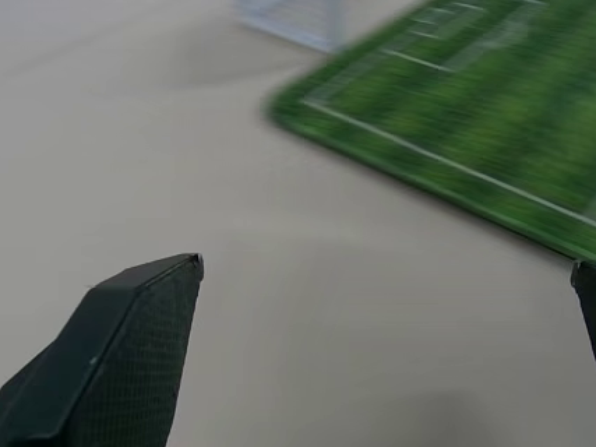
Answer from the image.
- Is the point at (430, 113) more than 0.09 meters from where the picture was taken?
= yep
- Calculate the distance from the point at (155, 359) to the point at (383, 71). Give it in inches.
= 6.6
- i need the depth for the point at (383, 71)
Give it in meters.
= 0.219
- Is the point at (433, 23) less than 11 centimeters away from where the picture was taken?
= nope
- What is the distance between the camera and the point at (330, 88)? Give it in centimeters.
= 21.6
